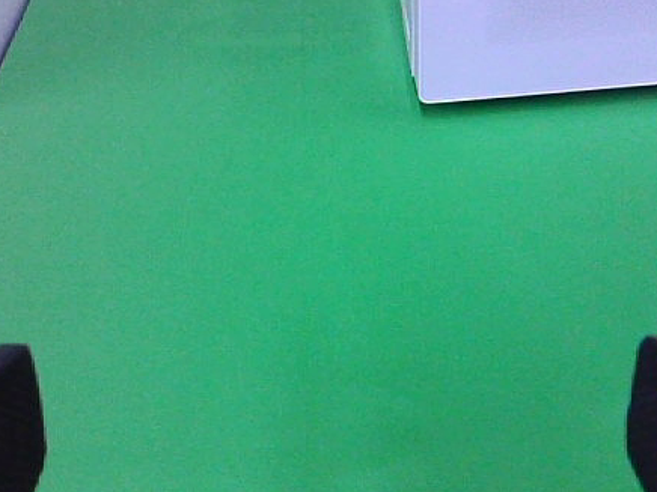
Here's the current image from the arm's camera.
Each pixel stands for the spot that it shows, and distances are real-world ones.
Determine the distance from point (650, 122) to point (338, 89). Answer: 0.225m
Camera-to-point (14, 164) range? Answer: 0.550m
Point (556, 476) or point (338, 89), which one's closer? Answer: point (556, 476)
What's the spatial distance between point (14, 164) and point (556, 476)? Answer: 0.422m
